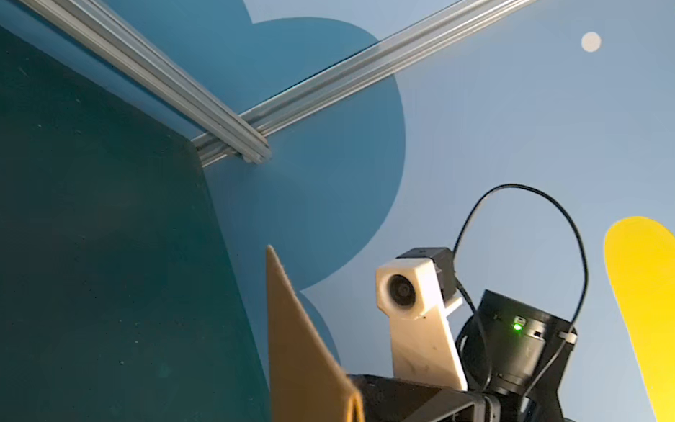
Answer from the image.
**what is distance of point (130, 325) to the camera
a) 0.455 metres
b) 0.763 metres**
a)

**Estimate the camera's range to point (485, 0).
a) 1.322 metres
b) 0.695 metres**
b)

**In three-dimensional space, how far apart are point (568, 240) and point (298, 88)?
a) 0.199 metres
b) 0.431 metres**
b)

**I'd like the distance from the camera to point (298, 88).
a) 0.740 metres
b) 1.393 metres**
a)

